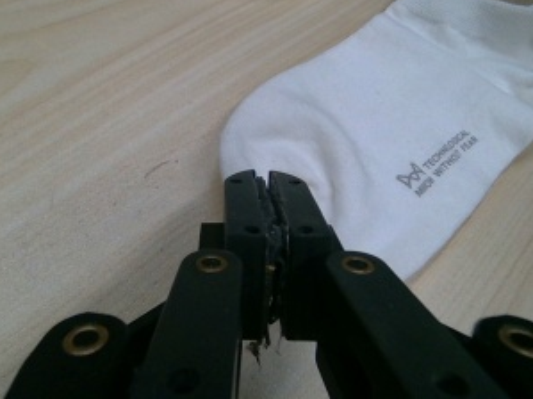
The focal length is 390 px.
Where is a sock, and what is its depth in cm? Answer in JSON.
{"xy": [396, 120], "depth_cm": 14.9}
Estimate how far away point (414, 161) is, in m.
0.142
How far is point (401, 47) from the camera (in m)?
0.166
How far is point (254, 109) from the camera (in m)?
0.136
